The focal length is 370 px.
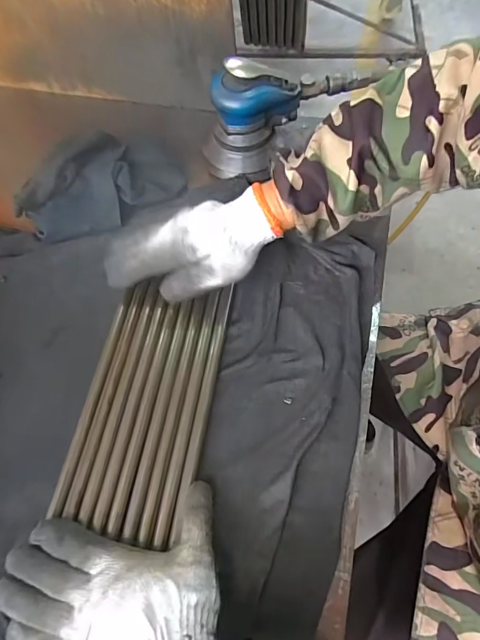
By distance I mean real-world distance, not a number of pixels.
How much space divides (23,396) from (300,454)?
0.972 feet

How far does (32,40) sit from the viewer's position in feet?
1.779

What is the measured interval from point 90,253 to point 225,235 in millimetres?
197

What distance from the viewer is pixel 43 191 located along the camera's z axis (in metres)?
0.452

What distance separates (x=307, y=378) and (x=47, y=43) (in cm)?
57.6

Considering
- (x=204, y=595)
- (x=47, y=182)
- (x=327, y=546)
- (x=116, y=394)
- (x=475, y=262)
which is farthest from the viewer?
(x=475, y=262)

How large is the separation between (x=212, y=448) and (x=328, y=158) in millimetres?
291

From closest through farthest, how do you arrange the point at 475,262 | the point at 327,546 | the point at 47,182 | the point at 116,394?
the point at 327,546 → the point at 116,394 → the point at 47,182 → the point at 475,262

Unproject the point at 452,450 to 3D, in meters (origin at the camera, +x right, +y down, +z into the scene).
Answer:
(0.196, 0.120, 0.322)

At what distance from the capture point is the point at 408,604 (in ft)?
1.167

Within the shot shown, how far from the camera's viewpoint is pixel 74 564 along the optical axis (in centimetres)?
29.5

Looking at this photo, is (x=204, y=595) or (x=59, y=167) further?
(x=59, y=167)

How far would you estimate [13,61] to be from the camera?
0.578 metres

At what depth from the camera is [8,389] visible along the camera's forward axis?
40.4 cm

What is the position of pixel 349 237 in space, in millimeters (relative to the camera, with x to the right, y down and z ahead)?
(130, -97, 436)

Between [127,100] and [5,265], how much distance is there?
0.314m

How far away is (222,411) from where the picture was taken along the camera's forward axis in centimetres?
36.6

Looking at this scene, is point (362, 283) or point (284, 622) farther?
point (362, 283)

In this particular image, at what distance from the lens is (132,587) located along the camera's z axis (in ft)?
0.874

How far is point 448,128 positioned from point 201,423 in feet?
1.126

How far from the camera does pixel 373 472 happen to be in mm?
954

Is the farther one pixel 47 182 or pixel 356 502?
pixel 47 182

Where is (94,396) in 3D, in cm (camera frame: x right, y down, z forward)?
(-14.9, 7.9, 38.3)
